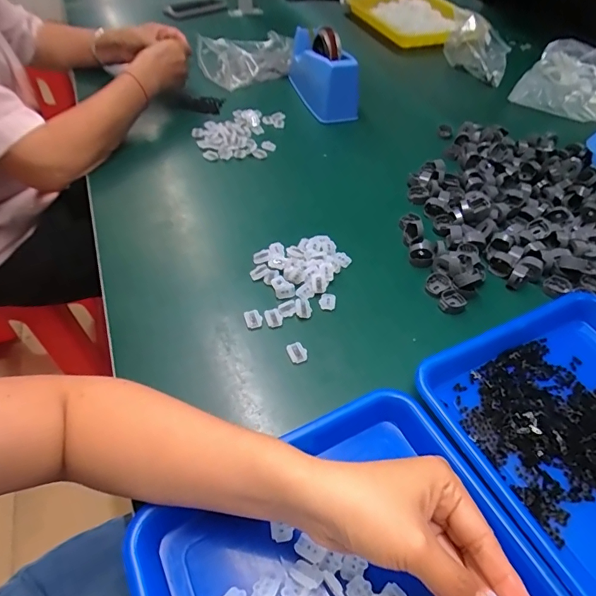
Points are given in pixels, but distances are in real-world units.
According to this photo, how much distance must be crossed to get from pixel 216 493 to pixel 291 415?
0.410 ft

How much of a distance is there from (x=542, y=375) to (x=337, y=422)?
0.693 feet

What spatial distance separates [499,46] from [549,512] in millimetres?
968

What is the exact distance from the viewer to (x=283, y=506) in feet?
0.816

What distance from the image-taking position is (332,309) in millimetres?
462

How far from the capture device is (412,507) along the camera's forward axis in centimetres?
23.2

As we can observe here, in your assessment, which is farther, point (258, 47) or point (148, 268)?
point (258, 47)

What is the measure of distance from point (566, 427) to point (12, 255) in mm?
776

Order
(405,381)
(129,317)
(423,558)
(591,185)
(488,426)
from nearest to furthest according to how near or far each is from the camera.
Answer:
(423,558), (488,426), (405,381), (129,317), (591,185)

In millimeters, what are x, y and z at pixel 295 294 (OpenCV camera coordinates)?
(-2, -4, 467)

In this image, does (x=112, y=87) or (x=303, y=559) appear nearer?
(x=303, y=559)

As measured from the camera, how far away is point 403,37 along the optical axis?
0.928m

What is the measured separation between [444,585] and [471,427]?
177 mm

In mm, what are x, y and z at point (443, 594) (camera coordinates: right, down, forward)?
(75, 154, 220)

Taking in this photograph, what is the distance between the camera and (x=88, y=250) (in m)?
0.669

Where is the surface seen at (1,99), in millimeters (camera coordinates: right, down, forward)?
(-372, -249, 534)

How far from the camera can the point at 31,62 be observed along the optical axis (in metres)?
0.832

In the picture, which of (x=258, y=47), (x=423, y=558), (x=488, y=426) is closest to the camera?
(x=423, y=558)

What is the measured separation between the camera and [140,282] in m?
0.502

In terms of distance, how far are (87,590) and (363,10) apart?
1.241 meters

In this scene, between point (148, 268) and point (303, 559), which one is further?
point (148, 268)

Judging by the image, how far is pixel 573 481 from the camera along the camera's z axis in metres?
0.344

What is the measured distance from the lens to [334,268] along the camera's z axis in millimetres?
492
